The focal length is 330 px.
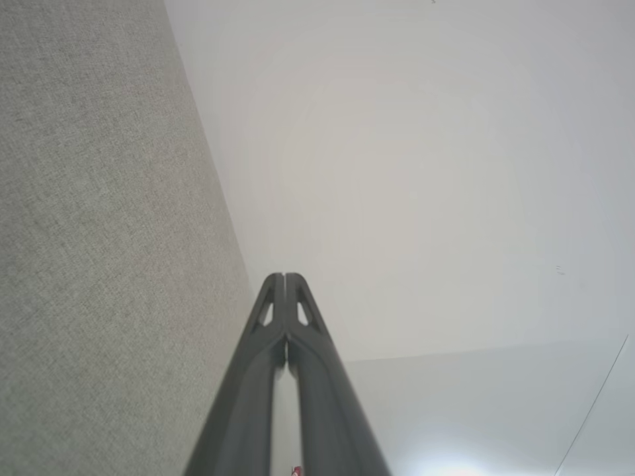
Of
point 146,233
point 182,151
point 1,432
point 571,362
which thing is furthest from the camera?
point 571,362

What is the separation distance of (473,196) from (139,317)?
499 millimetres

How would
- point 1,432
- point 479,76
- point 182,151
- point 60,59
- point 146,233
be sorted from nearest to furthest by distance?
point 1,432, point 60,59, point 146,233, point 182,151, point 479,76

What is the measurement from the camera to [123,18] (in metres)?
0.242

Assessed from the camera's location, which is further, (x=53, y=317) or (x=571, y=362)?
(x=571, y=362)

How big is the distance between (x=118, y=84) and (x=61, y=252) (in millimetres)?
139

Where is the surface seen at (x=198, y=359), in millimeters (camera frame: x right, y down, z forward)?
(-106, 108, 282)

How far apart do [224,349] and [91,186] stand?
8.55 inches

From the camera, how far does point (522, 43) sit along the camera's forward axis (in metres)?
0.421

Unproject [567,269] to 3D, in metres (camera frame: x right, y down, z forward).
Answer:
(0.409, 0.051, 0.562)

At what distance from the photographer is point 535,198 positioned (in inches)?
20.05

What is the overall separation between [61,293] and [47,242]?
1.09 inches

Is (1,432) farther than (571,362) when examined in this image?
No

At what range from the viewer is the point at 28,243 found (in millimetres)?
144

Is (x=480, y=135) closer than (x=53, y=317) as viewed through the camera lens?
No

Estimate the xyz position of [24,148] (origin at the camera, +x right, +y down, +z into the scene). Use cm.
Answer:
(-14.6, -4.5, 14.5)

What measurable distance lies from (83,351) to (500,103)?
1.763ft

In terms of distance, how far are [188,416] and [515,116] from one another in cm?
53.0

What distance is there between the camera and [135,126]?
239mm

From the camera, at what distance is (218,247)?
36.8cm

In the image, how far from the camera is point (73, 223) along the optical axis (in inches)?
6.69

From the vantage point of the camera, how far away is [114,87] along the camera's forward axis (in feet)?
0.714

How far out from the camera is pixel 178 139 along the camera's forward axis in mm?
313
